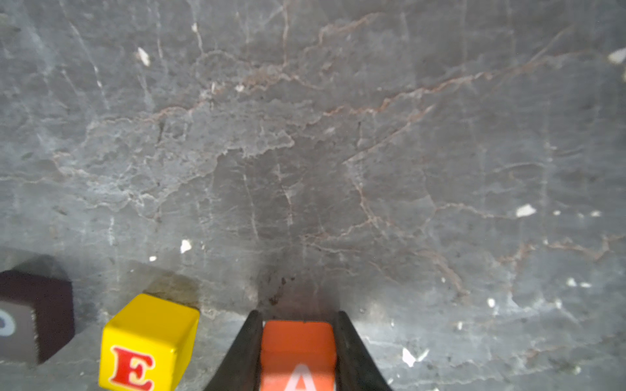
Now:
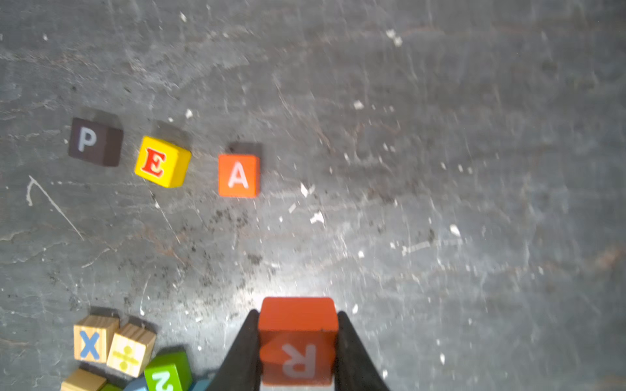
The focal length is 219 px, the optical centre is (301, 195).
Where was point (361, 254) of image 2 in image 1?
out of view
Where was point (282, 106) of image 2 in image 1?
[367, 222]
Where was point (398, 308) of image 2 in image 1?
out of view
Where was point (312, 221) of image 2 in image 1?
out of view
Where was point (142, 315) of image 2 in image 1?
out of view
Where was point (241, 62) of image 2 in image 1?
[278, 141]
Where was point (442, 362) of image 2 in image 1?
out of view
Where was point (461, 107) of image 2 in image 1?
out of view
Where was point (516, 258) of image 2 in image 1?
out of view
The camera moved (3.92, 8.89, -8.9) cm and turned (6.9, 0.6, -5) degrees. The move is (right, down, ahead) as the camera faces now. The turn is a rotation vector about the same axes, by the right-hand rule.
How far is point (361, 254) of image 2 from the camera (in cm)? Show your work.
In image 1: out of view, so can't triangulate
Depth by eye ≈ 18.3 cm
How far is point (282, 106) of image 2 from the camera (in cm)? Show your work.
In image 1: (367, 222)
Lens distortion: small
Without the rotation = (367, 222) rotated by (-6.9, -0.6, 5) degrees = (362, 255)
Shift in y = 255 - 106 = 149 px
Pixels from centre = 255 - 195 = 60 px
Depth = (focal length * move down - pixels from centre * move ahead) / shift = (219 * 8.89 - 60 * (-8.9)) / 149 = (1946.91 - (-534)) / 149 = 2480.91 / 149 = 16.7 cm
